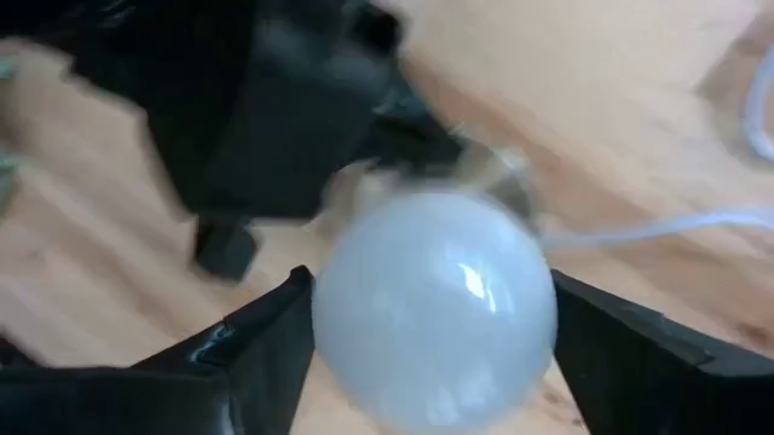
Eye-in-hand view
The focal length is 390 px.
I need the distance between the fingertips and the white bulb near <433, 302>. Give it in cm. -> 2.7
